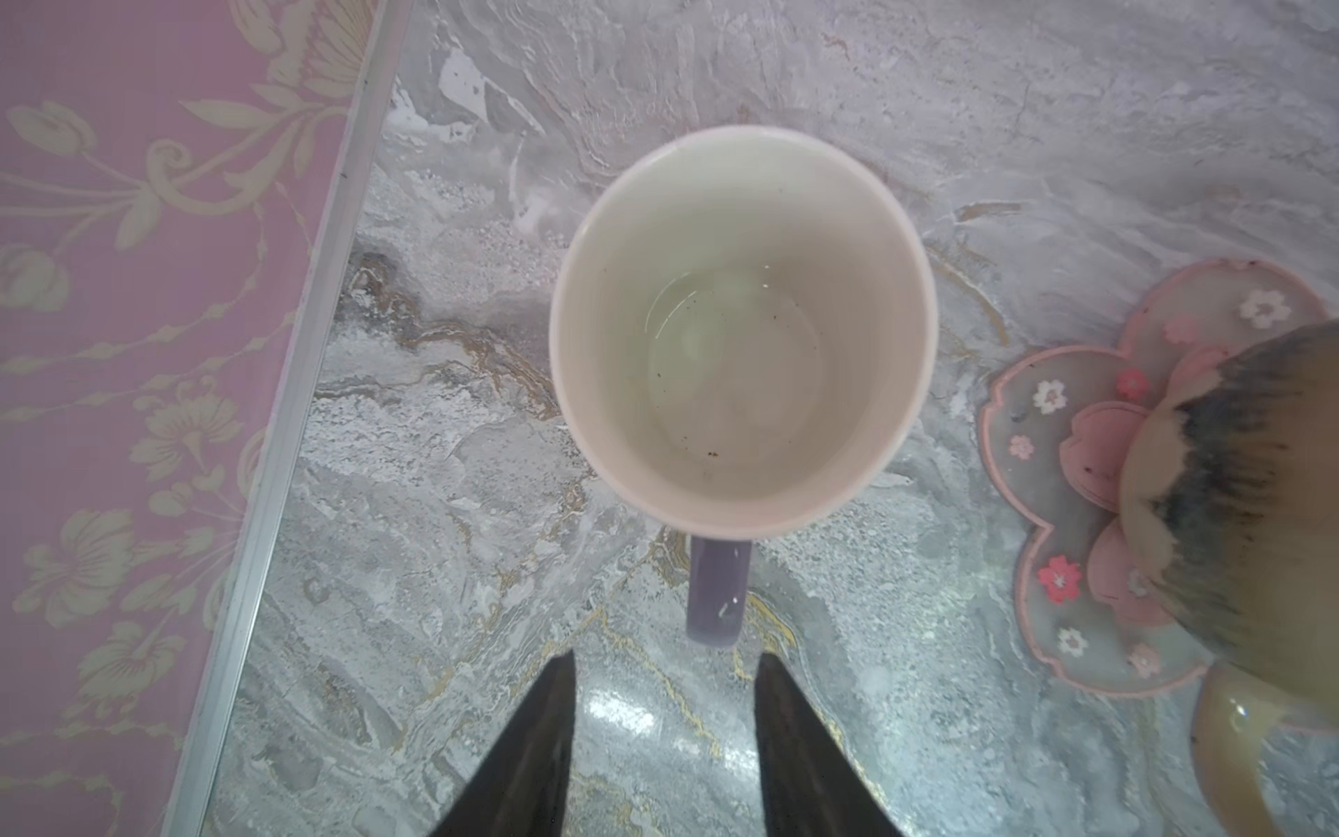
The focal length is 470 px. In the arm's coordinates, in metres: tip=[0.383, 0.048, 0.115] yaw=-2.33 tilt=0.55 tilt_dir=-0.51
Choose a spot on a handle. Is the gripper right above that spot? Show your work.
Handle: at (718, 559)
Going straight down, the gripper lands at: (676, 625)
Gap right in the image: about 0.012 m
Gap up in the image: about 0.018 m
Image right, in the arm's axes = (cos(yaw), sin(yaw)) = (cos(-2.33), sin(-2.33)) = (-0.688, -0.725)
Image up, in the arm's axes = (-sin(yaw), cos(yaw)) = (0.725, -0.688)
Move = gap right * image right + gap up * image up = 0.012 * (-0.688, -0.725) + 0.018 * (0.725, -0.688) = (0.005, -0.021) m
Goal = tip + move = (0.383, 0.048) + (0.005, -0.021) = (0.388, 0.027) m
Distance to move = sqrt(0.005^2 + (-0.021)^2) = 0.022 m
Lined up (within 0.02 m)? 0.022 >= 0.02, so no
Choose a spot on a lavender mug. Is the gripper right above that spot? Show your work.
Lavender mug: at (746, 321)
Going straight down, the gripper lands at: (676, 625)
Gap right in the image: about 0.022 m
Gap up in the image: about 0.092 m
Image right, in the arm's axes = (cos(yaw), sin(yaw)) = (cos(-2.33), sin(-2.33)) = (-0.688, -0.725)
Image up, in the arm's axes = (-sin(yaw), cos(yaw)) = (0.725, -0.688)
Move = gap right * image right + gap up * image up = 0.022 * (-0.688, -0.725) + 0.092 * (0.725, -0.688) = (0.052, -0.079) m
Goal = tip + move = (0.383, 0.048) + (0.052, -0.079) = (0.435, -0.031) m
Distance to move = sqrt(0.052^2 + (-0.079)^2) = 0.095 m
Lined up (within 0.02 m)? 0.095 >= 0.02, so no
